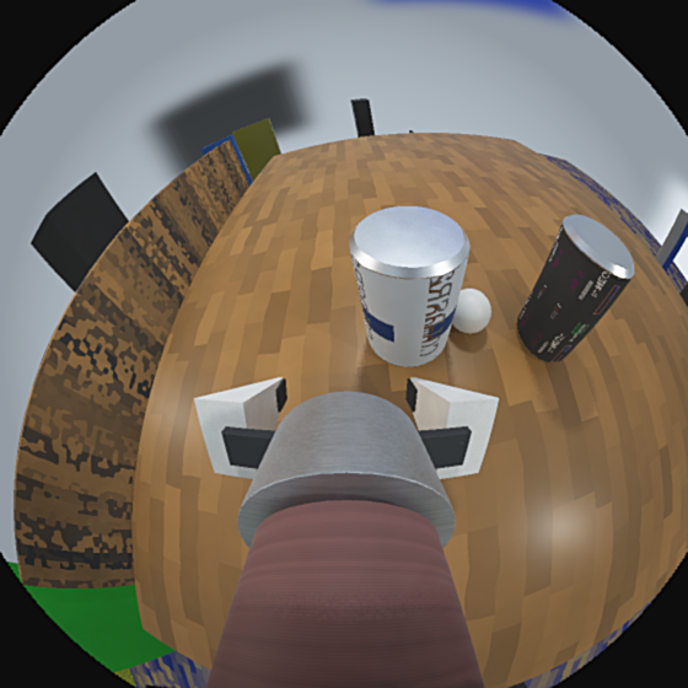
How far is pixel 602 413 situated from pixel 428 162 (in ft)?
1.882

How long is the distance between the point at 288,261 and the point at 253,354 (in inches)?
5.62

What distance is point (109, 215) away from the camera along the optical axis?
1061 millimetres

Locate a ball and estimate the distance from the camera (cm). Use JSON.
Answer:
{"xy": [472, 311], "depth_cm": 18.4}

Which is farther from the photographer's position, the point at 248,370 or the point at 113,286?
the point at 113,286

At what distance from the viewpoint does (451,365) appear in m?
0.201

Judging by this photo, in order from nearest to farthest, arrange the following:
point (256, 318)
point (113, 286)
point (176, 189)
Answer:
point (256, 318) → point (113, 286) → point (176, 189)

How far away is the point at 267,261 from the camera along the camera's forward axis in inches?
12.95

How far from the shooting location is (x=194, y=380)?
24.5cm

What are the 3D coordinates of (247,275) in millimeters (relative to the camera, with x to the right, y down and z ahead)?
(-134, -95, 321)

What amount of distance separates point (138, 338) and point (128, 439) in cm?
18.4

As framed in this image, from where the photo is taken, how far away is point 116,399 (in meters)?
0.286

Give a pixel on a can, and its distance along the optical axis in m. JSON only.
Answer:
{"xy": [408, 280], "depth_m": 0.121}

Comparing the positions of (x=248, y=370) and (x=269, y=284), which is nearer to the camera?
(x=248, y=370)

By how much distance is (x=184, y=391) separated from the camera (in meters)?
0.240

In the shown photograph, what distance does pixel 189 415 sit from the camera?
0.730ft

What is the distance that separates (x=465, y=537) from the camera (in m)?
0.128

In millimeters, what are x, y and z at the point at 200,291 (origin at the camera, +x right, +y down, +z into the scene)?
(-216, -79, 329)

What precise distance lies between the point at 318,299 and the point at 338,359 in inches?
3.14
